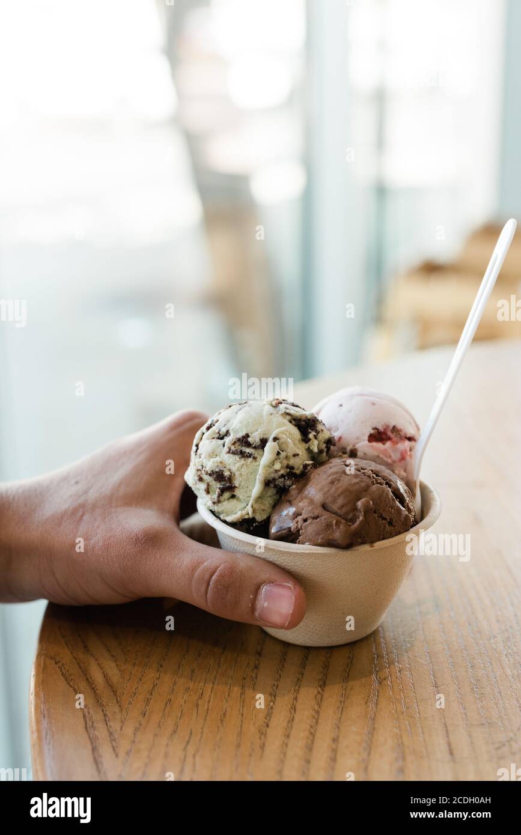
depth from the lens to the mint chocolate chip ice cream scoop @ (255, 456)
Looks like 19.6 in.
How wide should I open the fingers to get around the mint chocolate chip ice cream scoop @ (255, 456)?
Approximately 2.5 in.
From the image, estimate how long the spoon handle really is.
That's around 5.0 in.
